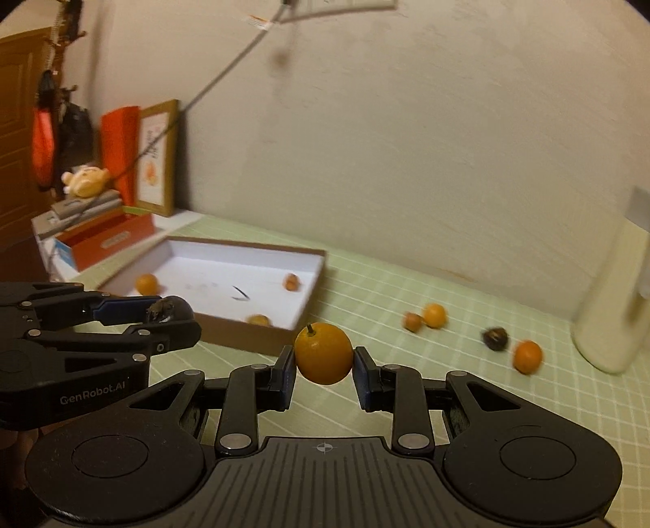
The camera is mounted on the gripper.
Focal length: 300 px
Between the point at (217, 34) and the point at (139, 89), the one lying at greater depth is the point at (139, 89).
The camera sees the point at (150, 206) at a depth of 83.4 cm.
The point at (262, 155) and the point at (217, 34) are 37.8 cm apart.
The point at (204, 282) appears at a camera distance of 48.4 cm.
